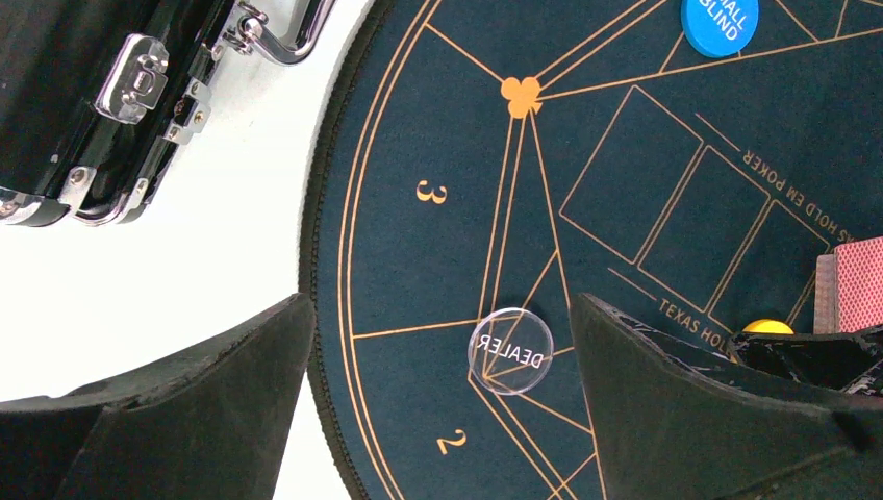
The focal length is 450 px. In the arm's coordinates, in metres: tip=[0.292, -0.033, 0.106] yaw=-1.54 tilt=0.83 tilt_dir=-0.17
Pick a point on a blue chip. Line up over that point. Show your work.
Blue chip: pixel (718, 21)
Where the gripper would land: (400, 270)
Error right in the picture ≈ 0.189 m
Error up in the picture ≈ 0.145 m
Picture right, in the arm's axes = (cos(yaw), sin(yaw)) = (cos(-1.54), sin(-1.54)) = (0.031, -1.000)
Picture up, in the arm's axes = (-sin(yaw), cos(yaw)) = (1.000, 0.031)
Move = error right * picture right + error up * picture up = 0.189 * (0.031, -1.000) + 0.145 * (1.000, 0.031) = (0.151, -0.185) m
Target = tip + move = (0.292, -0.033) + (0.151, -0.185) = (0.443, -0.218) m
Length of the move = sqrt(0.151^2 + (-0.185)^2) = 0.239 m
Lined up to begin with (within 0.02 m)? 0.239 >= 0.02, so no
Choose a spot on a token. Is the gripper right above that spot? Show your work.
Token: pixel (761, 325)
Where the gripper would land: (400, 270)
Error right in the picture ≈ 0.241 m
Error up in the picture ≈ -0.042 m
Picture right, in the arm's axes = (cos(yaw), sin(yaw)) = (cos(-1.54), sin(-1.54)) = (0.031, -1.000)
Picture up, in the arm's axes = (-sin(yaw), cos(yaw)) = (1.000, 0.031)
Move = error right * picture right + error up * picture up = 0.241 * (0.031, -1.000) + (-0.042) * (1.000, 0.031) = (-0.035, -0.242) m
Target = tip + move = (0.292, -0.033) + (-0.035, -0.242) = (0.257, -0.275) m
Length of the move = sqrt((-0.035)^2 + (-0.242)^2) = 0.245 m
Lined up (within 0.02 m)? 0.245 >= 0.02, so no
